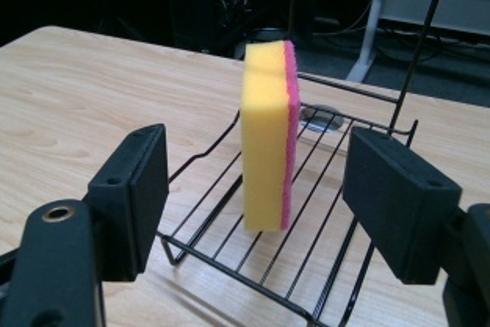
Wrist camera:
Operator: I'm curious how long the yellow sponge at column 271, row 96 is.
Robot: 12.1 centimetres
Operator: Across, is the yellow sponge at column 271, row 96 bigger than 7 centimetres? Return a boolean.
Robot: False
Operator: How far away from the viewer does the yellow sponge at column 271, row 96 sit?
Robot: 17.0 centimetres
